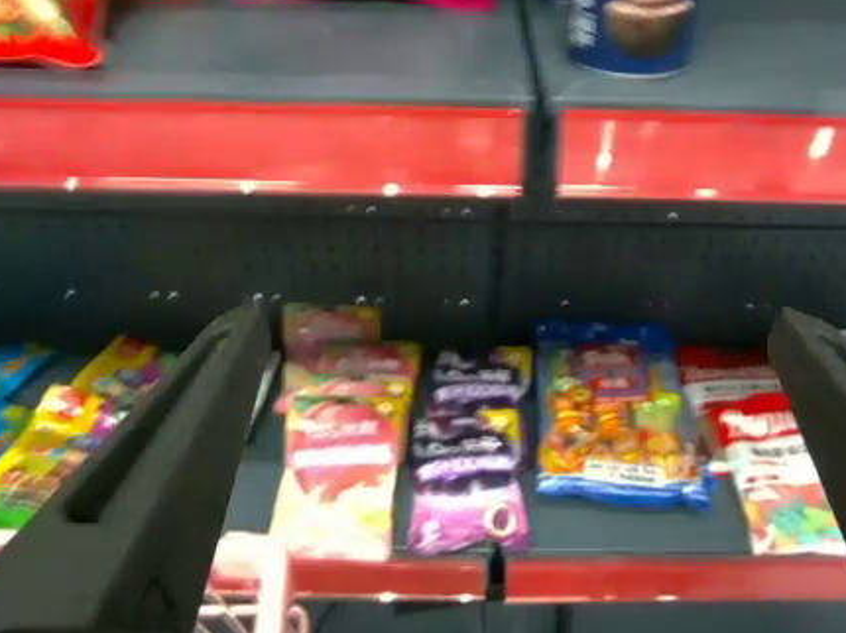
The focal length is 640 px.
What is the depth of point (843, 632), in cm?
95.0
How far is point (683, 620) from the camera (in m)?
0.95
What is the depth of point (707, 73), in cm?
31.8
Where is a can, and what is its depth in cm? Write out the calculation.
Location: (630, 28)
Edge pixels: (569, 35), (691, 35)
Apparent size = 691 - 569 = 122 px
True size: about 6.0 cm
Depth = focal length * true size / apparent size = 640 * 6.0 / 122 = 31.5 cm
